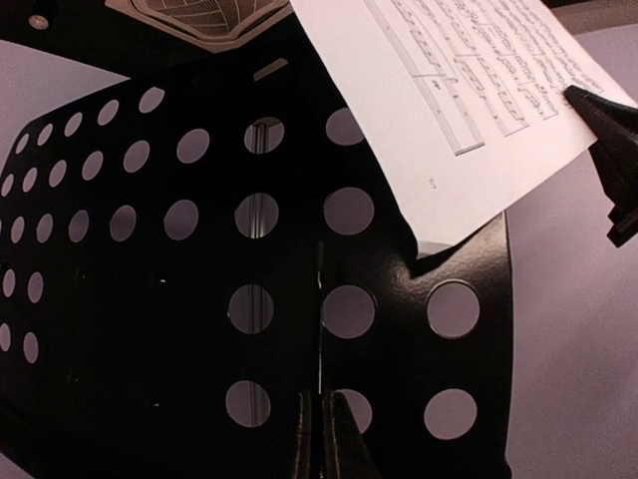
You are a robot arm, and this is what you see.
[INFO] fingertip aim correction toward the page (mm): right: 73 / up: 90
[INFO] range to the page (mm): 164
